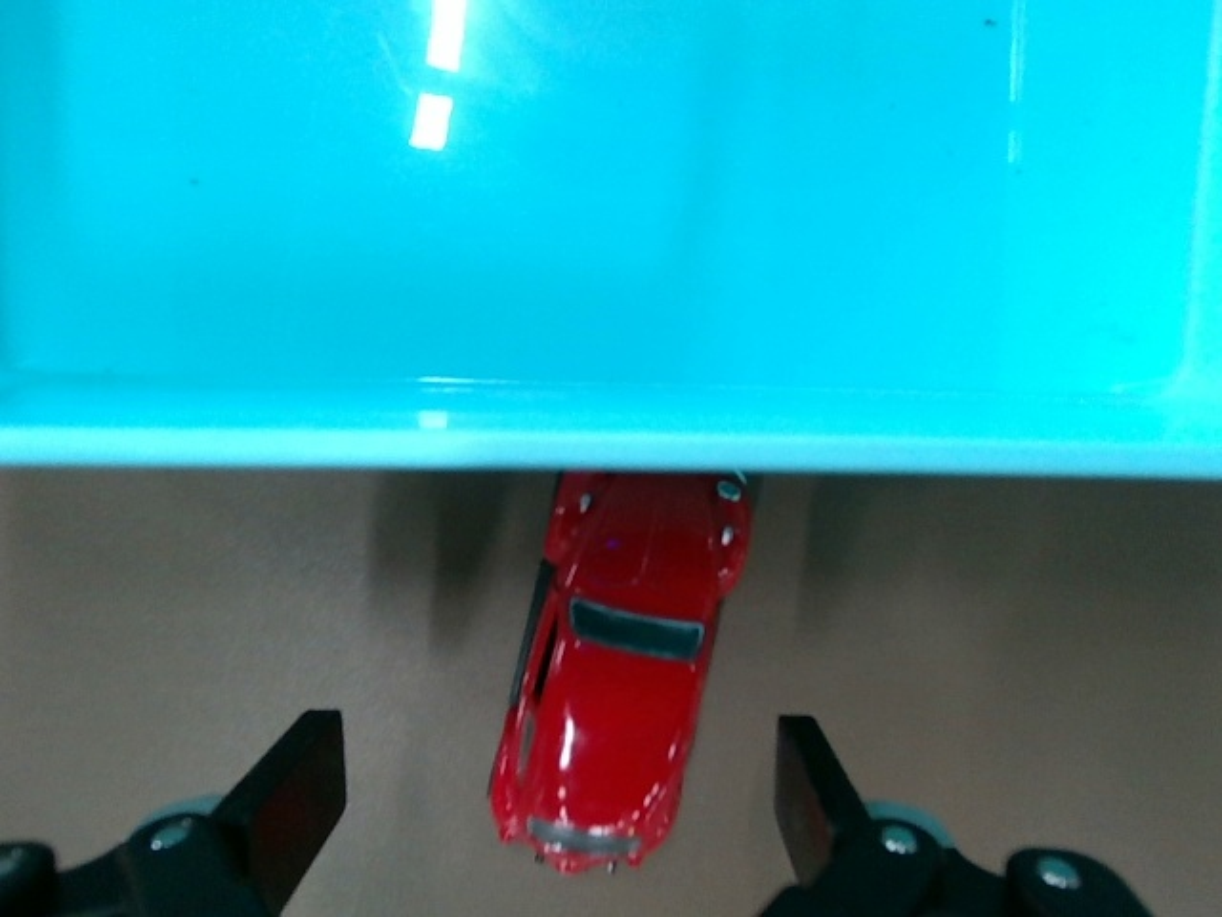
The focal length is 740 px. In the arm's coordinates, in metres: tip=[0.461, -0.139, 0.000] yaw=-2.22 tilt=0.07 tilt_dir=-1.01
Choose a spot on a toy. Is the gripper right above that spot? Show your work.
Toy: at (615, 688)
Where the gripper would land: (567, 730)
Error right in the picture ~ 0.010 m
Error up in the picture ~ 0.016 m
Picture right, in the arm's axes = (cos(yaw), sin(yaw)) = (cos(-2.22), sin(-2.22)) = (-0.605, -0.797)
Picture up, in the arm's axes = (-sin(yaw), cos(yaw)) = (0.797, -0.605)
Move = error right * picture right + error up * picture up = 0.010 * (-0.605, -0.797) + 0.016 * (0.797, -0.605) = (0.007, -0.018) m
Target = tip + move = (0.461, -0.139) + (0.007, -0.018) = (0.468, -0.157) m
Length of the move = sqrt(0.007**2 + (-0.018)**2) = 0.019 m
Lined up (within 0.02 m)? 0.019 < 0.02, so yes
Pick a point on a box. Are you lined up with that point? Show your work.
Box: at (611, 230)
Where the gripper would land: (567, 730)
Error right in the picture ~ 0.012 m
Error up in the picture ~ 0.113 m
Picture right, in the arm's axes = (cos(yaw), sin(yaw)) = (cos(-2.22), sin(-2.22)) = (-0.605, -0.797)
Picture up, in the arm's axes = (-sin(yaw), cos(yaw)) = (0.797, -0.605)
Move = error right * picture right + error up * picture up = 0.012 * (-0.605, -0.797) + 0.113 * (0.797, -0.605) = (0.083, -0.078) m
Target = tip + move = (0.461, -0.139) + (0.083, -0.078) = (0.544, -0.217) m
Length of the move = sqrt(0.083**2 + (-0.078)**2) = 0.114 m
Lined up (within 0.02 m)? 0.114 >= 0.02, so no
